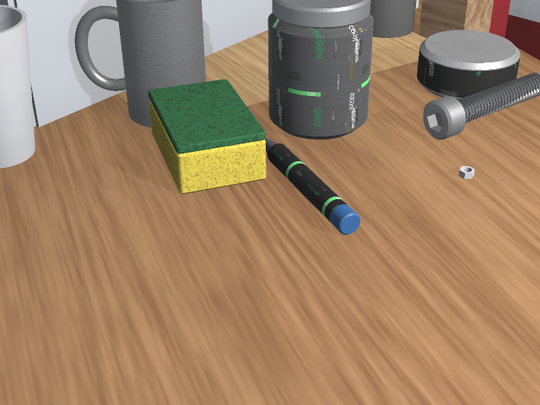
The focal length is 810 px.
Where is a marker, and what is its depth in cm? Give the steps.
Position in the image: (313, 188)
Endpoints: (302, 192), (317, 177)
Apparent size = √((317 - 302)² + (192 - 177)²) = 21 px
Physical size ≈ 1.5 cm
Depth = focal length × physical size / apparent size = 810 × 1.5 / 21 = 57.9 cm
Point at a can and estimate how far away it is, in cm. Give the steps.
Position in the image: (466, 62)
Endpoints: (419, 60), (517, 70)
Apparent size = √((517 - 419)² + (70 - 60)²) = 99 px
Physical size ≈ 8.2 cm
Depth = focal length × physical size / apparent size = 810 × 8.2 / 99 = 67.1 cm
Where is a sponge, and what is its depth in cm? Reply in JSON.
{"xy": [207, 136], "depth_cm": 55.0}
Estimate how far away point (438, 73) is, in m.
0.678
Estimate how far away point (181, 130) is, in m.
0.558
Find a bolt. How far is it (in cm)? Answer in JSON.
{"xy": [469, 109], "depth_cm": 62.4}
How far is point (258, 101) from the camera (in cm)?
68.3
